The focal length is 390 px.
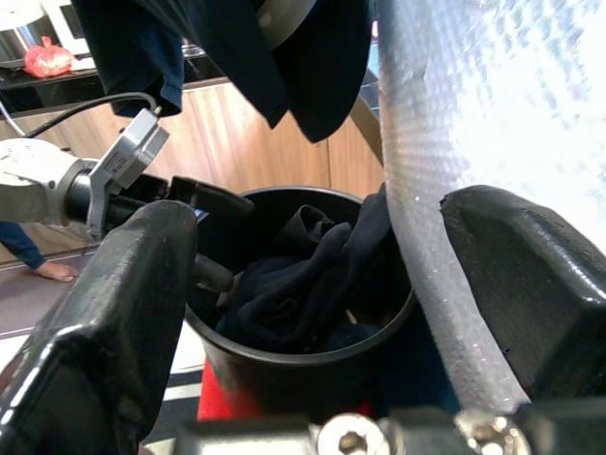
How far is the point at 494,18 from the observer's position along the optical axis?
0.145 m

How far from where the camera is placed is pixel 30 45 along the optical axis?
1.231 m

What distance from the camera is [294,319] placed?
1.618 feet

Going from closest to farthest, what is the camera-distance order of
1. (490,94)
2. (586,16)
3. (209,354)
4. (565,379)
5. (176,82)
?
(565,379) → (586,16) → (490,94) → (209,354) → (176,82)

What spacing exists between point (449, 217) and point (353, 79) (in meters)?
0.307

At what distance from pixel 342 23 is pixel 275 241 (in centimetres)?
32.5

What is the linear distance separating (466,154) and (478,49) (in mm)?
46

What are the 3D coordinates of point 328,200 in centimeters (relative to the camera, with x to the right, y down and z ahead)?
(3.7, -4.0, 57.1)

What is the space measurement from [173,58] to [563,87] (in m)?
0.549

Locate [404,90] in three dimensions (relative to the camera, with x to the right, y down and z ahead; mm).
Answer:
(65, -89, 251)

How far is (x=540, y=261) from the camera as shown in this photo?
6.7 cm

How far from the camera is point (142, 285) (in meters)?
0.064

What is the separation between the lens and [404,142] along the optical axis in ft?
0.873

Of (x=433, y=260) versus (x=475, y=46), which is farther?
(x=433, y=260)

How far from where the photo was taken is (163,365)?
7.4cm

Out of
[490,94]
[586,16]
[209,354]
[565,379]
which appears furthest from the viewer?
[209,354]

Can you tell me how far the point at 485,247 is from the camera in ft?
0.274

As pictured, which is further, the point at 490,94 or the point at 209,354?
the point at 209,354

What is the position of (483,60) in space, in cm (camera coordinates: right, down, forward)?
(7.3, -6.8, 15.7)

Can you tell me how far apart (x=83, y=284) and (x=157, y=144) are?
0.747 ft

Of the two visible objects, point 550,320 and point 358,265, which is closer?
point 550,320

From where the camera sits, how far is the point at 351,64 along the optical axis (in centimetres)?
36.7

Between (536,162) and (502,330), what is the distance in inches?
3.21
